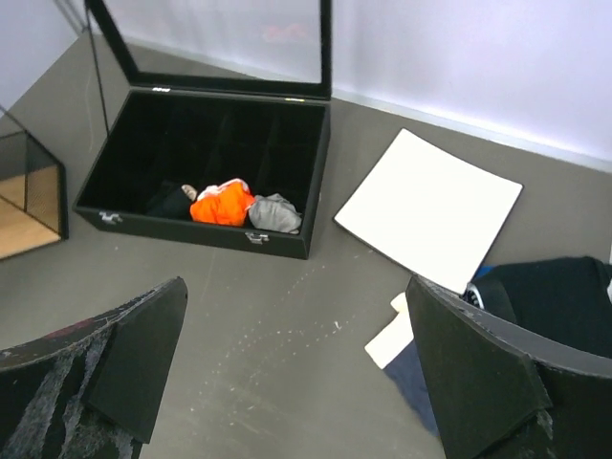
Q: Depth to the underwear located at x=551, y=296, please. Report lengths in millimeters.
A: Approximately 452 millimeters.
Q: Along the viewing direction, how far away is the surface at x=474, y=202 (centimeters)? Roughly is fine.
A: It's 57 centimeters away.
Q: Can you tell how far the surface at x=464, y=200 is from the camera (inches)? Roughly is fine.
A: Around 23 inches.
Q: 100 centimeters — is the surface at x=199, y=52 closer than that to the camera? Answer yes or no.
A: yes
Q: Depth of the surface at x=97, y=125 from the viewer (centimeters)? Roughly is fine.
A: 72 centimeters or so.
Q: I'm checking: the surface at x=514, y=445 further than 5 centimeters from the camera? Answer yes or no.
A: yes
